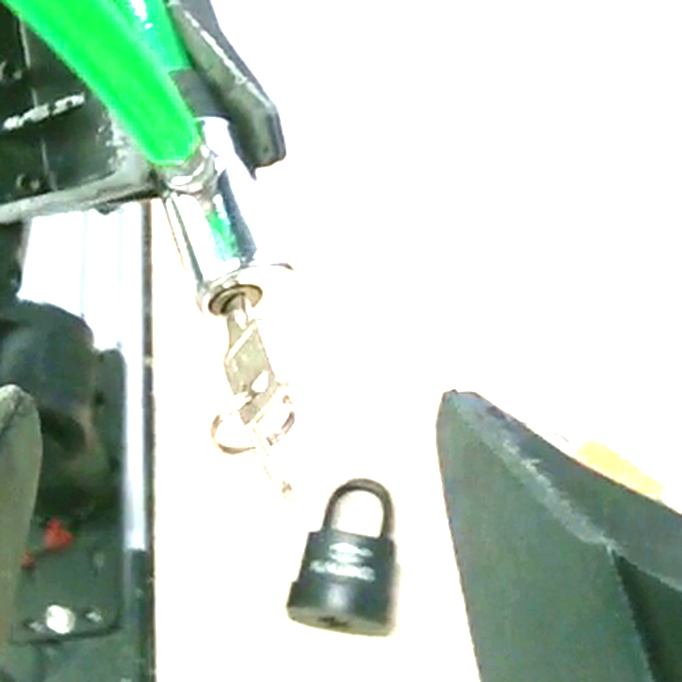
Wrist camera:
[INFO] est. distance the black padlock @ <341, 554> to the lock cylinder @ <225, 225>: 356 millimetres
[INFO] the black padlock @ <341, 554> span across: 52 millimetres
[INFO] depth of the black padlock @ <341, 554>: 499 millimetres
